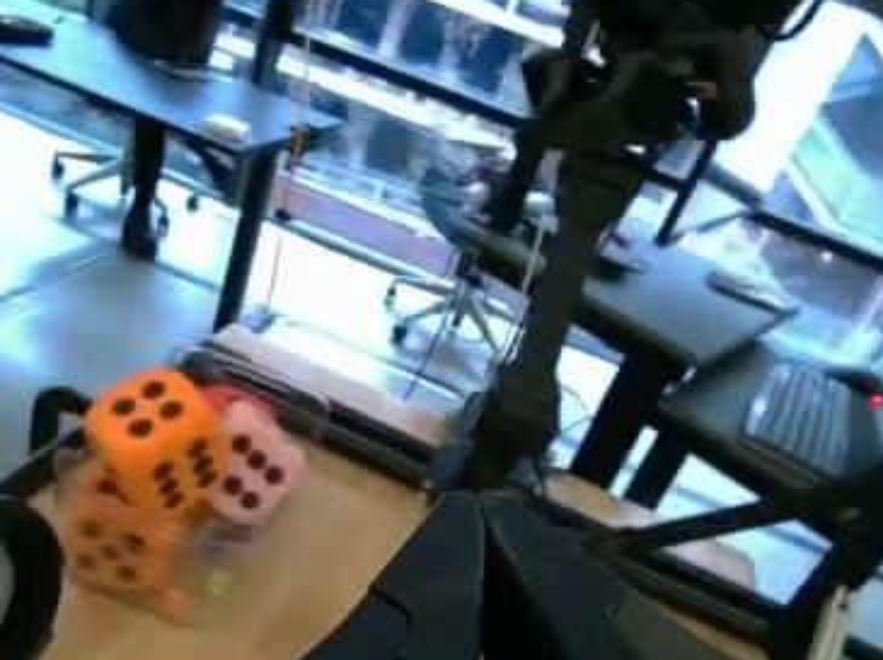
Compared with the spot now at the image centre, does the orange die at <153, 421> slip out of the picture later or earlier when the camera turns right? earlier
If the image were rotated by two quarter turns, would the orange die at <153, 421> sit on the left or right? right
